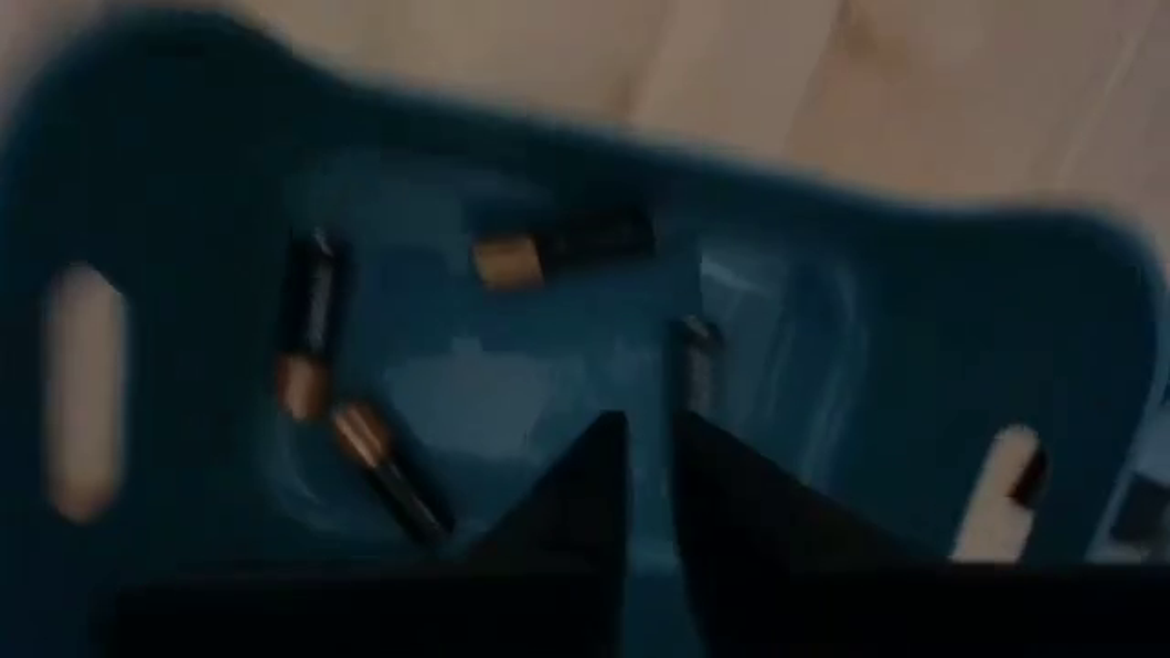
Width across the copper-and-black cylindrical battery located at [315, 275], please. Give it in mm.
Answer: approximately 16 mm
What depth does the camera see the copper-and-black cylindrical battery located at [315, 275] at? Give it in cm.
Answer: approximately 16.6 cm
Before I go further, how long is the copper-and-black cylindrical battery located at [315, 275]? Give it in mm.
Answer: approximately 54 mm
